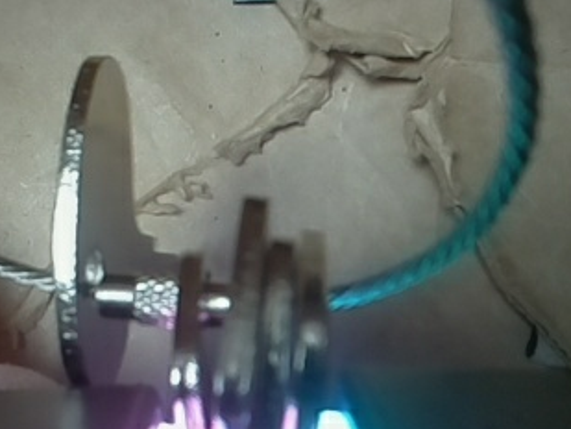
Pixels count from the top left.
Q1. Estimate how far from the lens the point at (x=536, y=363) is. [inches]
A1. 4.0 in

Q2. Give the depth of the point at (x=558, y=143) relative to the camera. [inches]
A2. 4.1 in

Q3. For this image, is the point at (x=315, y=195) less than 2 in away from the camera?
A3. no

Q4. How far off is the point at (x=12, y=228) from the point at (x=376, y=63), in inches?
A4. 2.7 in

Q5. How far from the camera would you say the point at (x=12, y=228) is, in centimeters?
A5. 10.2 cm

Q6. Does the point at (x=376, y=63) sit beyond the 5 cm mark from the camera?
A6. yes

